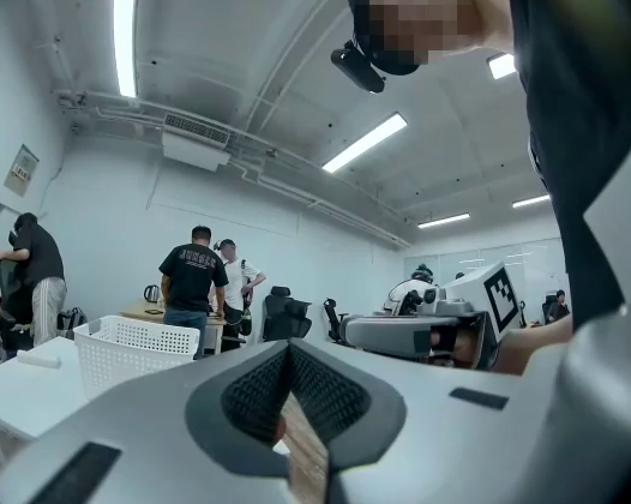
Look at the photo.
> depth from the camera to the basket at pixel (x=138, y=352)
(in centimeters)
31.1
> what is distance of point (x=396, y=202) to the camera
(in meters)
5.376
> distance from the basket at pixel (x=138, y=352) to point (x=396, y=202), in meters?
6.154
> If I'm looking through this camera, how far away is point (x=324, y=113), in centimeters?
246.3
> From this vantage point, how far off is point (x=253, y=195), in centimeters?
320.6
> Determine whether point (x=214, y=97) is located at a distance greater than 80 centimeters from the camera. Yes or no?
yes
